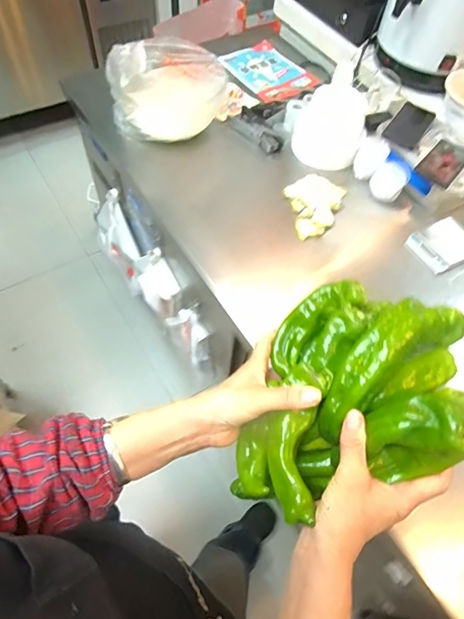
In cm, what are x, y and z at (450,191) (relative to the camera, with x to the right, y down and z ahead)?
(47.4, -25.5, 89.4)

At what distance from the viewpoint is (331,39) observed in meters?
1.214

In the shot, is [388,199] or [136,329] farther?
[136,329]

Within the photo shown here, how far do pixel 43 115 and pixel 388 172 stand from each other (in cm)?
192.5

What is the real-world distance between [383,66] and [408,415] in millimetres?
1027

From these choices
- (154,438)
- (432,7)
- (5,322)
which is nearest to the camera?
(154,438)

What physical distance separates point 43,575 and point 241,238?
0.806 meters

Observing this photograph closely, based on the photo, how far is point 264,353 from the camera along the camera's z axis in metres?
0.452

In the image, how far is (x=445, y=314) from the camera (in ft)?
1.327

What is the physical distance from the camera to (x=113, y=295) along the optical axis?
180.0 centimetres

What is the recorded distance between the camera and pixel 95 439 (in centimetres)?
36.6

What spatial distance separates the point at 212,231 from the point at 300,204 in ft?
0.722

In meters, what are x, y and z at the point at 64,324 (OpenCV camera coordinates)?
(-0.700, 0.064, 1.710)

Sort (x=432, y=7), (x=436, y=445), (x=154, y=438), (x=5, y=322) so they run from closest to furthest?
1. (x=436, y=445)
2. (x=154, y=438)
3. (x=432, y=7)
4. (x=5, y=322)

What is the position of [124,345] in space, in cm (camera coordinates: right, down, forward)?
(-45.5, 15.2, 172.4)

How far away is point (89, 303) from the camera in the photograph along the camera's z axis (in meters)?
1.767

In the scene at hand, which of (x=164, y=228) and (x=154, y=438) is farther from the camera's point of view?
(x=164, y=228)

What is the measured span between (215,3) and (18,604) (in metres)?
1.650

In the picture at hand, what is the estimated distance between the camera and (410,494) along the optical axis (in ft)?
1.172

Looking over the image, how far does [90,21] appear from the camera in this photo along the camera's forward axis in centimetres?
192.6

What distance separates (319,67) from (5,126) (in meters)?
1.648

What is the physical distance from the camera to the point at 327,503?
1.134 ft

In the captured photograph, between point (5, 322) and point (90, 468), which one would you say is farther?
point (5, 322)
